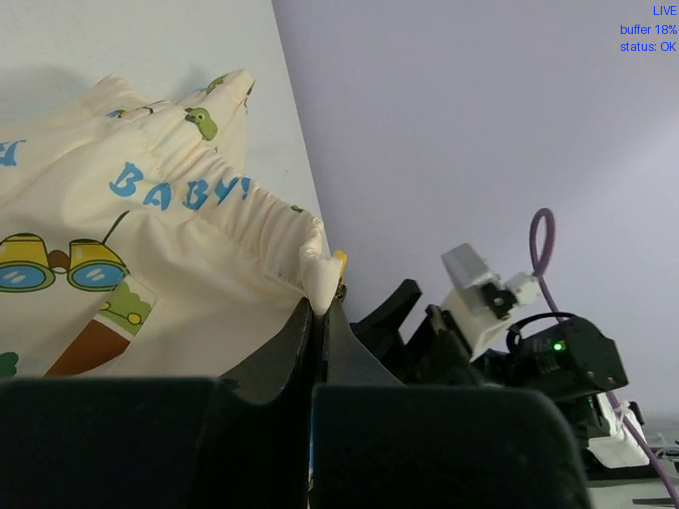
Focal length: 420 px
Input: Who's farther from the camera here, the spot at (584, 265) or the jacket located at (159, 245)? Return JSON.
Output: {"estimate": "spot at (584, 265)"}
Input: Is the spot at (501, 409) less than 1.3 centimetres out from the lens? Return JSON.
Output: {"estimate": false}
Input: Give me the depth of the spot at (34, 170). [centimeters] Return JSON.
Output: {"estimate_cm": 21.5}
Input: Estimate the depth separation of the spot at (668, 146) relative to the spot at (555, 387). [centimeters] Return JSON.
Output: {"estimate_cm": 31.8}
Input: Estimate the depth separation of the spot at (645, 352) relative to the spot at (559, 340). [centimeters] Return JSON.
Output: {"estimate_cm": 44.2}
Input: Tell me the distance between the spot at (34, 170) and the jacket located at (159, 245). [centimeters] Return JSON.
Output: {"estimate_cm": 8.0}
